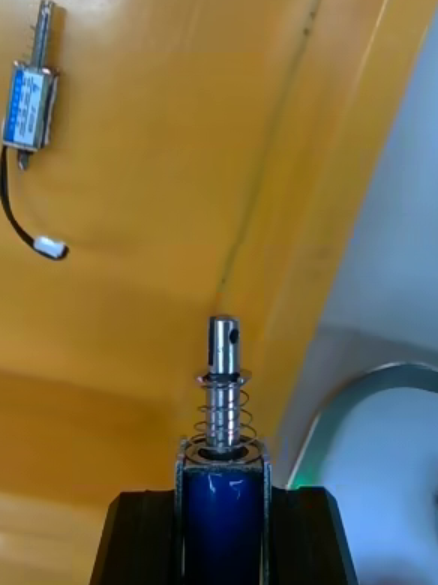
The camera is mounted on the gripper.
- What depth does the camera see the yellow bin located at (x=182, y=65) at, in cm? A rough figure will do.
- 22 cm
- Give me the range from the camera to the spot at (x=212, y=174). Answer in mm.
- 235 mm
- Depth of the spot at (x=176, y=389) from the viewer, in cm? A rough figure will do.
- 27 cm
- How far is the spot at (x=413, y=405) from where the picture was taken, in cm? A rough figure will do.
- 28 cm
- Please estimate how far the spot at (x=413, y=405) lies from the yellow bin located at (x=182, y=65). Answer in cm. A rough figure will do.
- 19 cm
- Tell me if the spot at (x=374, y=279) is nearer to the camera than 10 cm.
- nope
